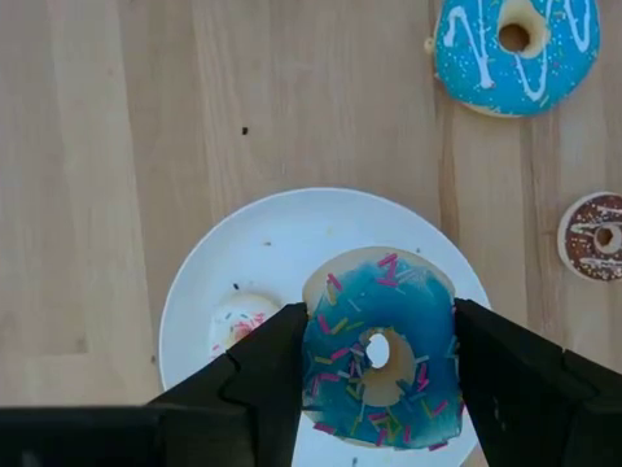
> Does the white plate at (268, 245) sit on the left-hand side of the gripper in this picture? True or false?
True.
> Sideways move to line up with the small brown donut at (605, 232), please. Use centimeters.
13 to the right
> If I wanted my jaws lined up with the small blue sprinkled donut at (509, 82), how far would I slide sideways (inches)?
3 to the right
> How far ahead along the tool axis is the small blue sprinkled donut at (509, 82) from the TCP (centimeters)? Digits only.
13
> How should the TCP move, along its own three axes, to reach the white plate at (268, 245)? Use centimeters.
5 to the left / 4 down / 14 forward
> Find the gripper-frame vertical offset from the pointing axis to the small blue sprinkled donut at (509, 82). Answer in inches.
2 up
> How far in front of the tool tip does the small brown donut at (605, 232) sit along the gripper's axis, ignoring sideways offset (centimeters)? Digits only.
12
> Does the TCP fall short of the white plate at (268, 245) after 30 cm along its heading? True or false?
False.
